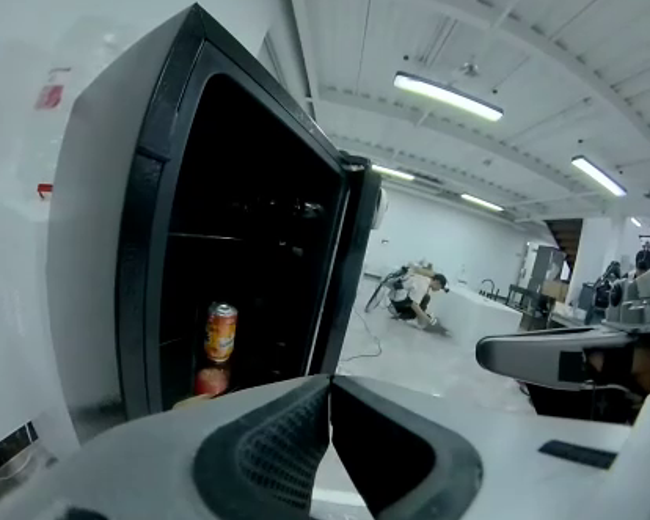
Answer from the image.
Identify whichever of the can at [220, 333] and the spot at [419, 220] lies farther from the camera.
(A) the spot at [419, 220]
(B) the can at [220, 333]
A
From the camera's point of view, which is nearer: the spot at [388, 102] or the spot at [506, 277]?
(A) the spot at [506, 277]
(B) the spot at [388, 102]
B
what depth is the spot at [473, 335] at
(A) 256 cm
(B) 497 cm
A
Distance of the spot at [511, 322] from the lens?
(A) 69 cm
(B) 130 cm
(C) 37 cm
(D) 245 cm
D
